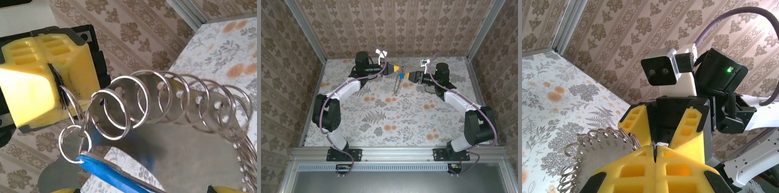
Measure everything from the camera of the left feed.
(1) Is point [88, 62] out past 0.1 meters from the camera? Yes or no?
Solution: yes
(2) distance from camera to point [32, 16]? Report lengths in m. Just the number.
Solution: 0.178
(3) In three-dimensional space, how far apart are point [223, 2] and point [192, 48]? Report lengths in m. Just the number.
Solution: 0.151
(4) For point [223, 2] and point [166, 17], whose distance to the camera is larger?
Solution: point [166, 17]
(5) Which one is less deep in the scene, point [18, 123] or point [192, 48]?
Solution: point [18, 123]
